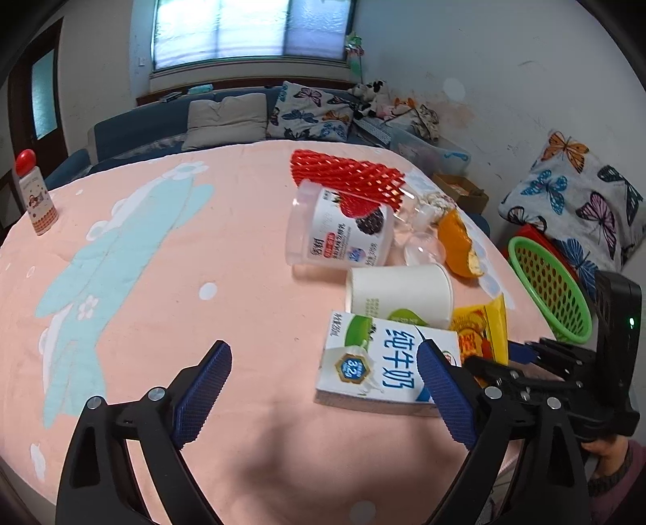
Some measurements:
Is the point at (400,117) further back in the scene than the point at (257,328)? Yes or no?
yes

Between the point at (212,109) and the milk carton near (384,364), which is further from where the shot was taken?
the point at (212,109)

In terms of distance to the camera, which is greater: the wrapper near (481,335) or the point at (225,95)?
the point at (225,95)

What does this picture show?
A robot gripper reaches over a table with a pink cloth, where a box, cups, wrappers and other items are piled together.

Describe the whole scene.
A table with a pink cloth stands in a living room, with a pile of packaging and cups on it and a red-capped bottle off to the left. Black gripper arms with dark blue ridged pads reach in from the bottom. Behind the table are a blue sofa with pillows, a bright window and a wall with some stains.

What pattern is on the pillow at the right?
Colorful butterflies on white

